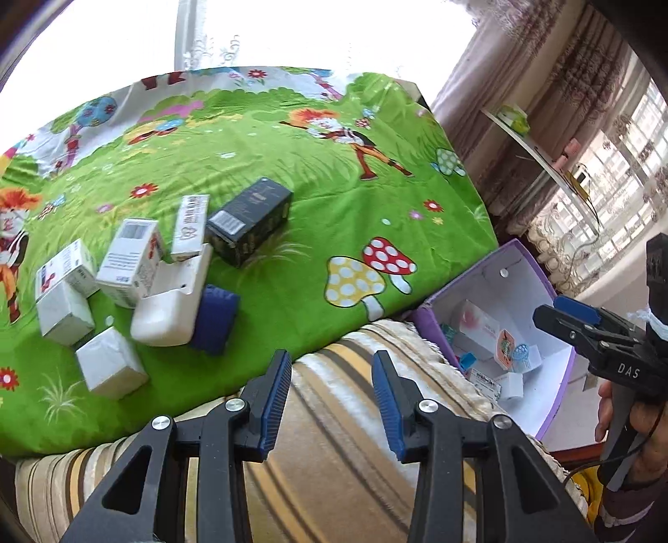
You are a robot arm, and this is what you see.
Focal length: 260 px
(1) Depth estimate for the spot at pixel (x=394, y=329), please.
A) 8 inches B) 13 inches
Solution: A)
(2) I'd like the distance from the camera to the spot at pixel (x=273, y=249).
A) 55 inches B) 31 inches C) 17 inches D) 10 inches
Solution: D)
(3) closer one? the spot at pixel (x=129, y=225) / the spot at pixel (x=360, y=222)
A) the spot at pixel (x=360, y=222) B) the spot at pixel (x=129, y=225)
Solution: B)
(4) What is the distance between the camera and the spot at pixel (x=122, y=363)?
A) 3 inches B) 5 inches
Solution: B)
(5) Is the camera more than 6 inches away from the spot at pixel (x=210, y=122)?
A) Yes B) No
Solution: A)
